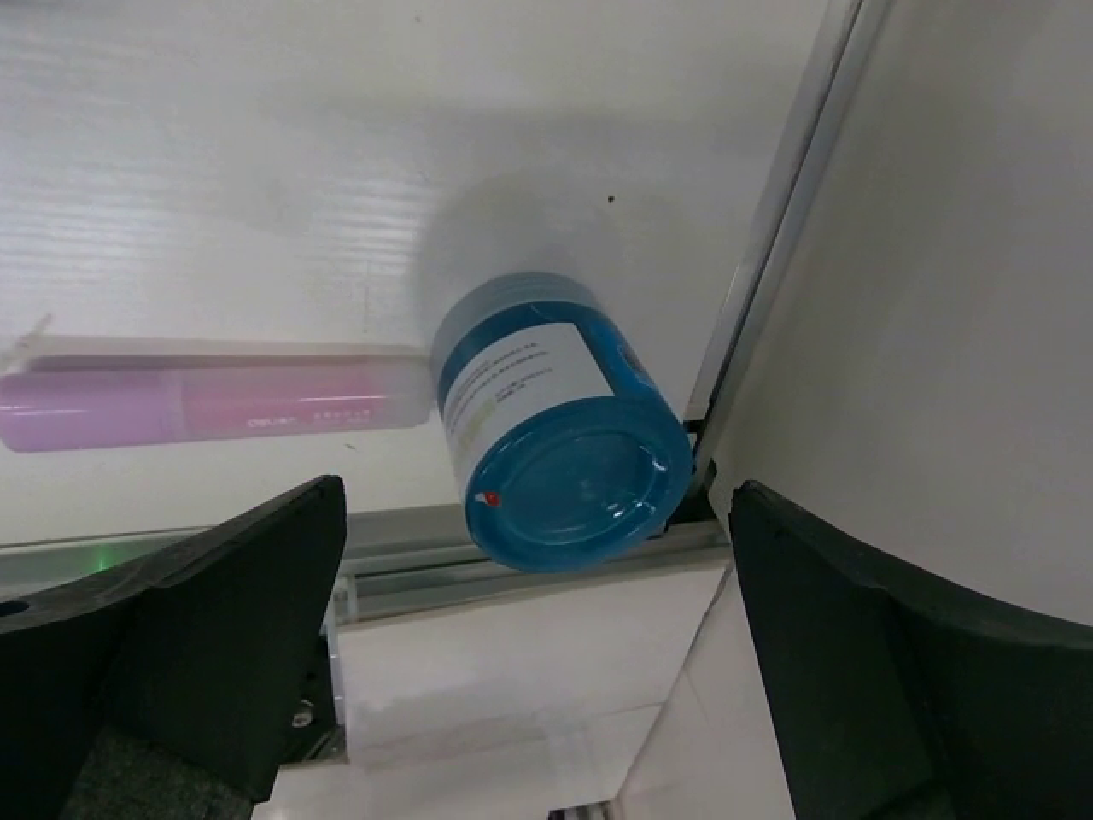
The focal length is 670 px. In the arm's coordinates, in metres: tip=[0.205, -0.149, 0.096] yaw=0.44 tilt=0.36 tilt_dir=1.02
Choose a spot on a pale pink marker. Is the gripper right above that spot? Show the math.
Pale pink marker: at (52, 409)
Going straight down, the gripper lands at: (506, 417)
Offset right in the picture ≈ -0.116 m
Offset up in the picture ≈ -0.005 m
Picture right, in the arm's axes = (cos(yaw), sin(yaw)) = (cos(0.44), sin(0.44)) = (0.905, 0.426)
Picture up, in the arm's axes = (-sin(yaw), cos(yaw)) = (-0.426, 0.905)
Move = offset right * picture right + offset up * picture up = -0.116 * (0.905, 0.426) + (-0.005) * (-0.426, 0.905) = (-0.103, -0.054) m
New position = tip + move = (0.205, -0.149) + (-0.103, -0.054) = (0.102, -0.203) m
Length of the move = sqrt((-0.103)^2 + (-0.054)^2) = 0.116 m
Lined up (within 0.02 m)? 0.116 >= 0.02, so no
